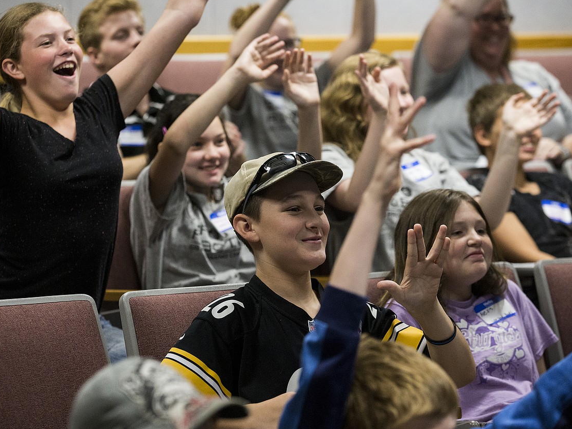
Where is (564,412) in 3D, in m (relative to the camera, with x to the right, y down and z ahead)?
(0.38, 0.27, 1.99)

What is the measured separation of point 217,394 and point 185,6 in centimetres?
176

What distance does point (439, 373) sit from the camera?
2.05 m

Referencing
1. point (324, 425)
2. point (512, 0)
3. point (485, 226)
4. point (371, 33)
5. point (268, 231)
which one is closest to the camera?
point (324, 425)

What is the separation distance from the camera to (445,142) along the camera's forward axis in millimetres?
6644

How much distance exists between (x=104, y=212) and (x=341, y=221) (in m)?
1.19

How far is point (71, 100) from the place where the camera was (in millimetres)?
3777

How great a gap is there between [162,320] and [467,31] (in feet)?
11.7

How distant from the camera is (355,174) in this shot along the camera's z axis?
14.2 feet

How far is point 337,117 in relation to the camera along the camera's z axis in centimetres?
520

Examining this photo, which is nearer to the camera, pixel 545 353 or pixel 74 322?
pixel 74 322

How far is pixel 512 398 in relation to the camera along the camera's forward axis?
352 cm

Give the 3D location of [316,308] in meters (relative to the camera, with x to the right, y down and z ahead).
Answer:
(0.07, 0.20, 3.03)

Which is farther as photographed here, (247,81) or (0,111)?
(247,81)

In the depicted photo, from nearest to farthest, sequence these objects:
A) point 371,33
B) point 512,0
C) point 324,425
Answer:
1. point 324,425
2. point 371,33
3. point 512,0

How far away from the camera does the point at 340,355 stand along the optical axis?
198 cm

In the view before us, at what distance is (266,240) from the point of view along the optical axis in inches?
119

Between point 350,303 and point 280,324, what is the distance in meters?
0.85

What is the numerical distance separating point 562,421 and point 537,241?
11.0ft

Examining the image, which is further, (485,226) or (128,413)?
(485,226)

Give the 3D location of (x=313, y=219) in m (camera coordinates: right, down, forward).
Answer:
(0.06, 0.01, 3.00)

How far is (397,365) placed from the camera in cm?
202

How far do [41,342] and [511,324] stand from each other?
1317mm
